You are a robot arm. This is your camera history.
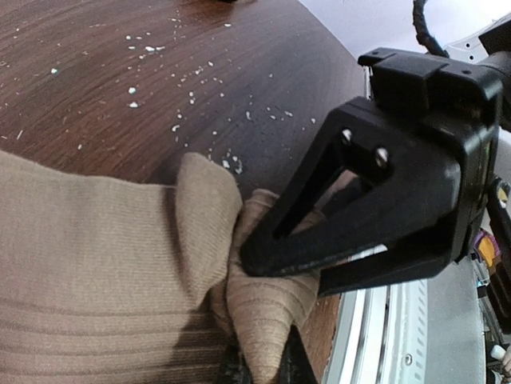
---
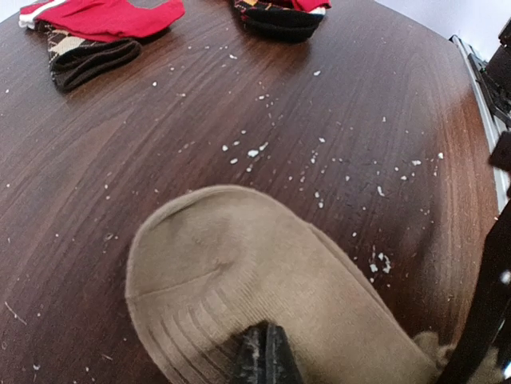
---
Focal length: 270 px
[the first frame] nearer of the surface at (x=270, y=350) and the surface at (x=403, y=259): The surface at (x=270, y=350).
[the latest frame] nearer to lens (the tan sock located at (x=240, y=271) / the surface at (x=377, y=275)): The tan sock located at (x=240, y=271).
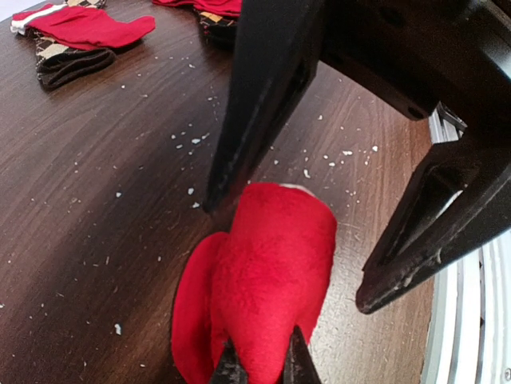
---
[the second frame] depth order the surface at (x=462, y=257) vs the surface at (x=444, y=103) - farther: The surface at (x=444, y=103).
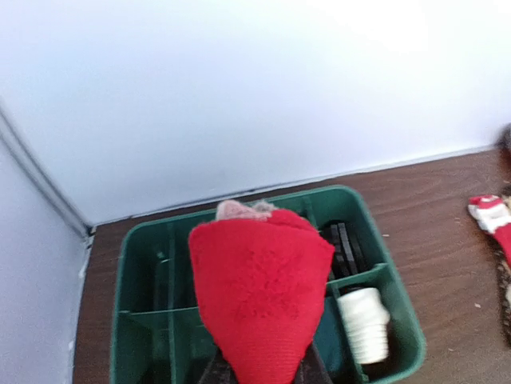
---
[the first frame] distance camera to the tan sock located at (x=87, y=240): 7.9 cm.
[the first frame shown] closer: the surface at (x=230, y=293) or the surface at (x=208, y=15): The surface at (x=230, y=293).
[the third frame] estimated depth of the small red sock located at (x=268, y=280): 8.1 cm.
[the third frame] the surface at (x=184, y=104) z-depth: 18.8 cm.
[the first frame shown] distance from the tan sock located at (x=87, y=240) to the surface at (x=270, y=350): 7.0 cm.
